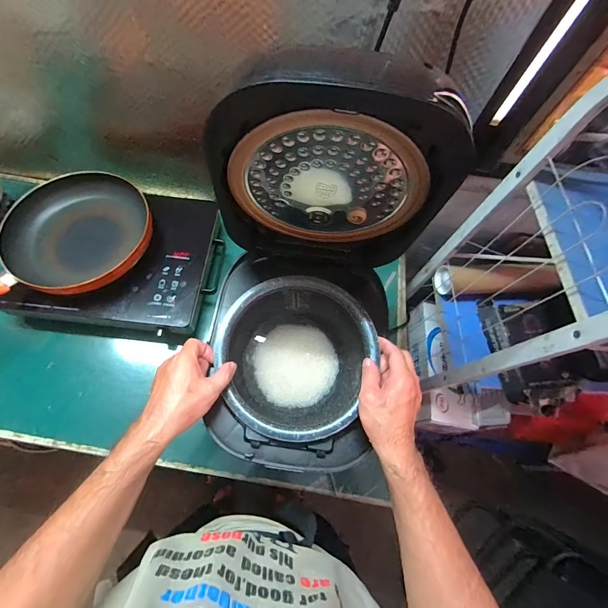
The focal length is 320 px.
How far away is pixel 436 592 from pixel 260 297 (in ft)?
1.29

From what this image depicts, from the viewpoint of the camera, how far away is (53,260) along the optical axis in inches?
26.32

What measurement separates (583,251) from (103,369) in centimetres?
81.3

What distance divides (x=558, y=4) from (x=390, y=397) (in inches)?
23.12

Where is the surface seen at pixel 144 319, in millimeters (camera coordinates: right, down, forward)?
(-313, 29, 609)

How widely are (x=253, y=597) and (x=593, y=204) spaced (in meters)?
0.57

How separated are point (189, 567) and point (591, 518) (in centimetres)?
153.5

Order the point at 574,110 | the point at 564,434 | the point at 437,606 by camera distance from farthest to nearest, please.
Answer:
the point at 564,434
the point at 574,110
the point at 437,606

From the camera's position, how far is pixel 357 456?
445 mm

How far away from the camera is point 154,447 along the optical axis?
13.68 inches

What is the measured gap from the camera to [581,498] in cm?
124.9

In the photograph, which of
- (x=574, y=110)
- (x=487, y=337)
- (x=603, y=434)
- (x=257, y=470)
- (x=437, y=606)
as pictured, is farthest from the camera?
(x=603, y=434)

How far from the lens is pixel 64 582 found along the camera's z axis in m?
0.29

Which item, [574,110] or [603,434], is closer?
[574,110]

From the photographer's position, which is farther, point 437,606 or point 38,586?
point 437,606

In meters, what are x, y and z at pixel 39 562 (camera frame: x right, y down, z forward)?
(-0.243, 0.236, 0.286)

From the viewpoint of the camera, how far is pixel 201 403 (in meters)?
0.39

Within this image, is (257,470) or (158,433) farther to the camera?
(257,470)

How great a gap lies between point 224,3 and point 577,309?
2.107 feet

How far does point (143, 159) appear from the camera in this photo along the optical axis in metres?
0.76

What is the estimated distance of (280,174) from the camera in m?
0.37

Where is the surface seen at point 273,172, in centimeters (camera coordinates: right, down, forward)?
(-3.7, -15.2, 36.5)

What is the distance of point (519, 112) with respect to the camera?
22.23 inches
